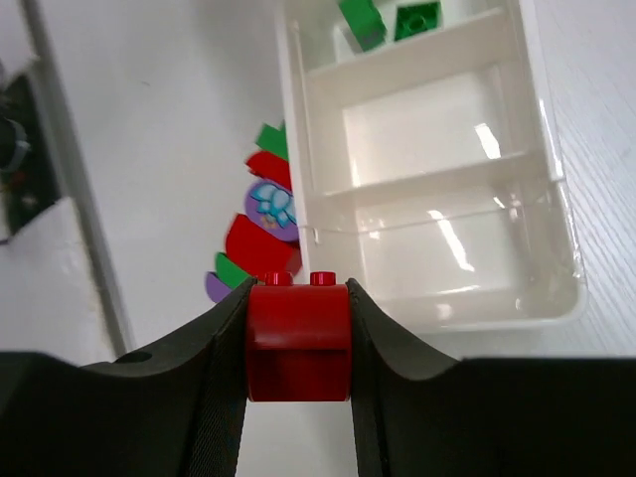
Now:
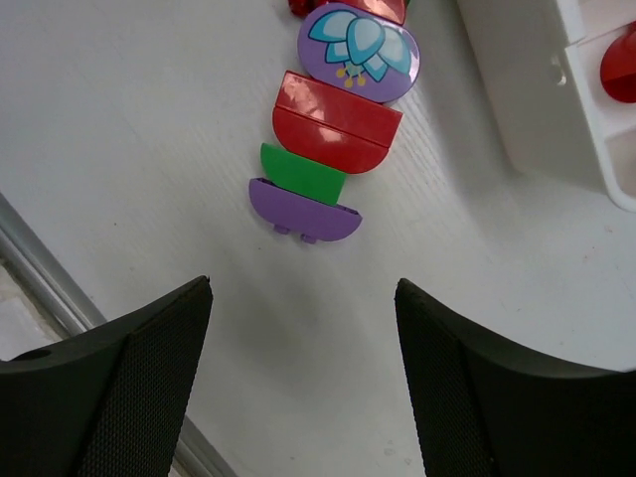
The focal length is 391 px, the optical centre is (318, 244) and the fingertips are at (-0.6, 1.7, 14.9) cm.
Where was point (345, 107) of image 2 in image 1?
[262, 240]
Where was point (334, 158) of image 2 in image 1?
[251, 267]
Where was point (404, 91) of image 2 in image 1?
[295, 236]
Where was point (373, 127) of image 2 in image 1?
[275, 255]
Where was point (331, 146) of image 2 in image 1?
[251, 260]
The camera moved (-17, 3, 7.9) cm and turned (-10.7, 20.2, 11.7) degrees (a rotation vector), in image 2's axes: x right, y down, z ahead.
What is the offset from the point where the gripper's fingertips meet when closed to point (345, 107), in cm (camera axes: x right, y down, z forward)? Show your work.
Same point in image 1: (262, 240)
Lens distortion: small
Without the rotation = (262, 240) rotated by (10.7, -20.2, -11.7) degrees = (97, 189)
Shift in x = 97 - 345 = -248 px
Pixels from centre = 97 - 318 = -221 px
Depth = (focal length * move right - pixels from centre * move ahead) / shift = (391 * (-17) - (-221) * 7.9) / (-248) = (-6647 - (-1745.9)) / (-248) = -4901.1 / (-248) = 19.8 cm
Right of the camera = (x - centre x) * depth / focal length = (345 - 318) * 19.8 / 391 = 1.4 cm
Down from the camera = (y - centre y) * depth / focal length = (107 - 244) * 19.8 / 391 = -6.9 cm
From the fingertips = (right, down, depth) - fingertips = (1.4, -6.9, 19.8) - (-0.6, 1.7, 14.9) = (2.0, -8.6, 4.9) cm
Would the fingertips close on that exact spot? no
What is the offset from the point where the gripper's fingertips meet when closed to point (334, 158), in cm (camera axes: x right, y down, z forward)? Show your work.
Same point in image 1: (251, 267)
Lens distortion: small
Without the rotation = (251, 267) rotated by (10.7, -20.2, -11.7) degrees = (92, 222)
Shift in x = 92 - 334 = -242 px
Pixels from centre = 92 - 318 = -226 px
Depth = (focal length * move right - pixels from centre * move ahead) / shift = (391 * (-17) - (-226) * 7.9) / (-242) = (-6647 - (-1785.4)) / (-242) = -4861.6 / (-242) = 20.1 cm
Right of the camera = (x - centre x) * depth / focal length = (334 - 318) * 20.1 / 391 = 0.8 cm
Down from the camera = (y - centre y) * depth / focal length = (158 - 244) * 20.1 / 391 = -4.4 cm
From the fingertips = (right, down, depth) - fingertips = (0.8, -4.4, 20.1) - (-0.6, 1.7, 14.9) = (1.4, -6.1, 5.2) cm
Would the fingertips close on that exact spot? no
